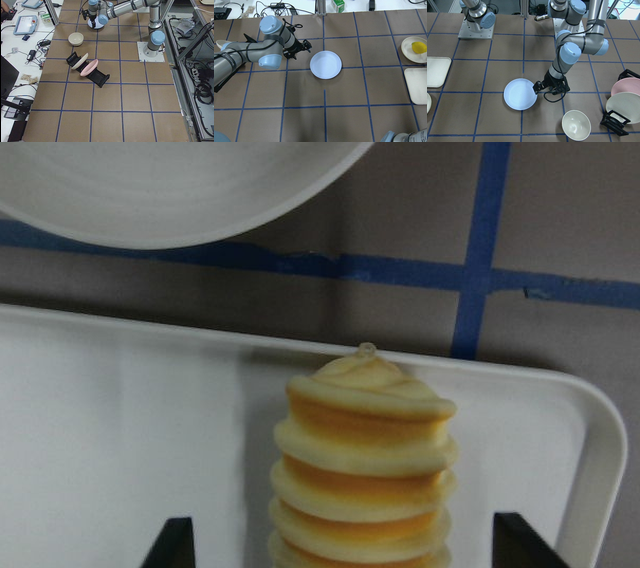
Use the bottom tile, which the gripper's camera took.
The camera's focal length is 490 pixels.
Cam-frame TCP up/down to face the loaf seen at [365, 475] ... Up.
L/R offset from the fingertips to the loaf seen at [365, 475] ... 7 mm right.
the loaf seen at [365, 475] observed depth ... 154 mm.
